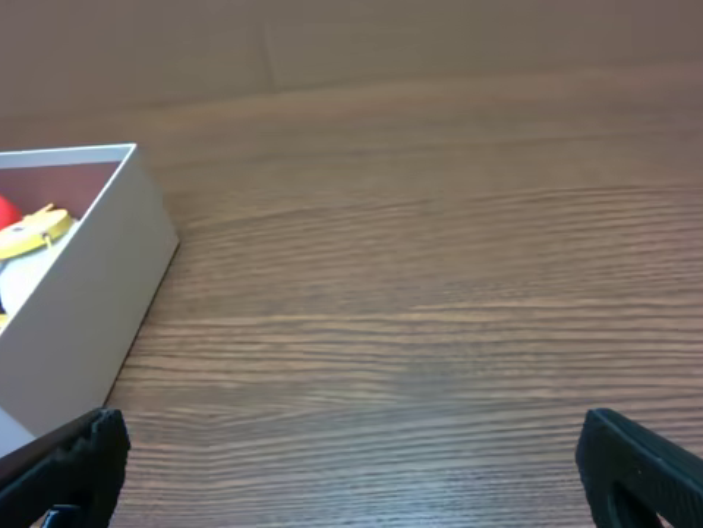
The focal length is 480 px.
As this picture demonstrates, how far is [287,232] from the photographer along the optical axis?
39.0cm

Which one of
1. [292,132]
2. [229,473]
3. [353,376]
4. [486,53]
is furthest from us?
[486,53]

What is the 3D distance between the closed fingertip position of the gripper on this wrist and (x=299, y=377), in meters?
0.198

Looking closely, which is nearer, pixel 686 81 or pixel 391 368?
pixel 391 368

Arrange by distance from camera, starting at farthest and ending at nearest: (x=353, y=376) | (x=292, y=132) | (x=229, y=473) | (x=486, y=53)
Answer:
(x=486, y=53) > (x=292, y=132) > (x=353, y=376) > (x=229, y=473)

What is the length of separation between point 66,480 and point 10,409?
0.178 m

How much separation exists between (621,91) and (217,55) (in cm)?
46.6

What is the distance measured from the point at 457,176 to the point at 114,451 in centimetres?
38.1

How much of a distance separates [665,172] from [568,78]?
203 mm

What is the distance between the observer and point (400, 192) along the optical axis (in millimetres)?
416

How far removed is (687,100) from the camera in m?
0.489

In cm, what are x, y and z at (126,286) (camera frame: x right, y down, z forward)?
(-14.8, 1.5, 30.9)

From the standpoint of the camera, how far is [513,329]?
0.299 m

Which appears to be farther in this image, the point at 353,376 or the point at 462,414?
the point at 353,376

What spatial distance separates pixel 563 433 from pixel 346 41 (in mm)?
488

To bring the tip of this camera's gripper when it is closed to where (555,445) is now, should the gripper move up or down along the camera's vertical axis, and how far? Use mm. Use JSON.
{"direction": "down", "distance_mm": 58}

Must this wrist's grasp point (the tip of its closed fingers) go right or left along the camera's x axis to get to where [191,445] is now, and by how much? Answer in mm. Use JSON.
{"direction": "left", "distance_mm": 87}

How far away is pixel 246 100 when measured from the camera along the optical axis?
59.0cm

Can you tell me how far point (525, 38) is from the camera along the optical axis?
0.562 meters

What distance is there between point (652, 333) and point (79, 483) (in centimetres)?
30.8

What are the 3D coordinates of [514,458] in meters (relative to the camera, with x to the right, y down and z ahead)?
(0.083, 0.098, 0.241)

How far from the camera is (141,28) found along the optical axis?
1.810 feet

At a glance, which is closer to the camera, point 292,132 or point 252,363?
point 252,363

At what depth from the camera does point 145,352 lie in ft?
1.020

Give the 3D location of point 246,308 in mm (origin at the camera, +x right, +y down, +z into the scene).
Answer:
(-73, 31, 332)

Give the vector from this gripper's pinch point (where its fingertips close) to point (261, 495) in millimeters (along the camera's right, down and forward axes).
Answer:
(-44, 82, 143)

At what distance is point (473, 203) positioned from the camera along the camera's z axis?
0.396 metres
